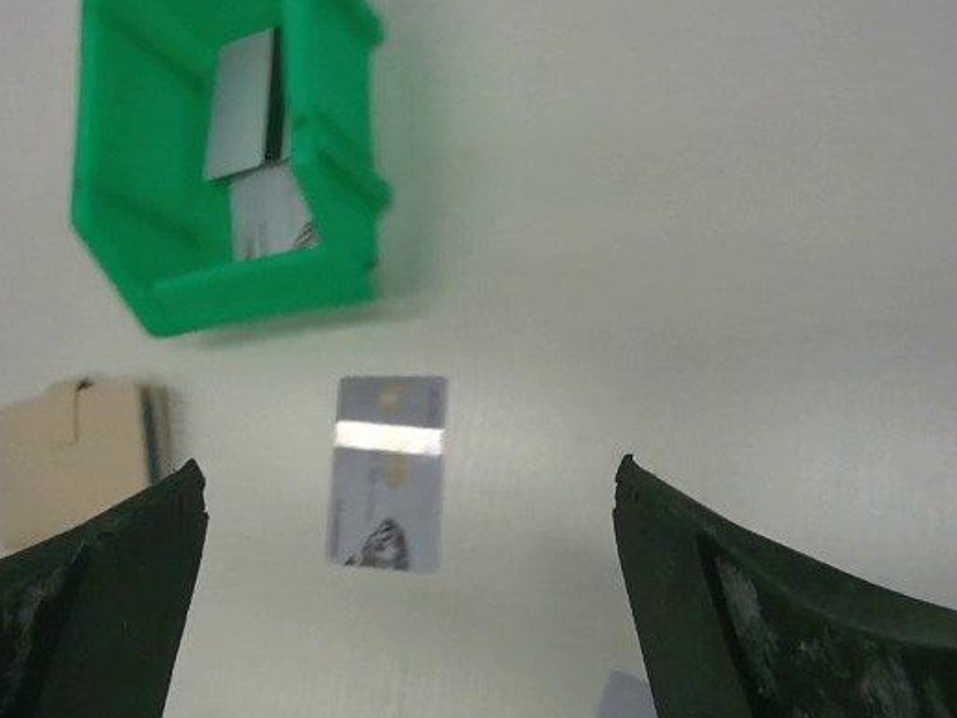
Should a rope on the green bin at pixel 165,2 be pulled rightwards to centre it in the frame? Answer: yes
To slip past the green bin at pixel 165,2 without contact, should the gripper travel along the left or right part of the frame? Answer: right
